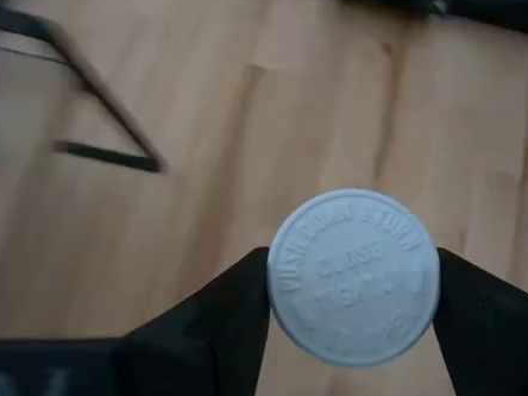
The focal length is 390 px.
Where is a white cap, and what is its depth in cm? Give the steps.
Location: (286, 297)
Edge pixels: (353, 188), (353, 366)
Span in pixels = 366 - 188 = 178 px
Real span ≈ 4.5 cm
Distance from the camera = focal length × real span / span in pixels = 390 × 4.5 / 178 = 9.9 cm
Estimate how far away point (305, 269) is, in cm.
9.9
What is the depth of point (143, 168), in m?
0.338
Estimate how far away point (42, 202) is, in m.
0.323
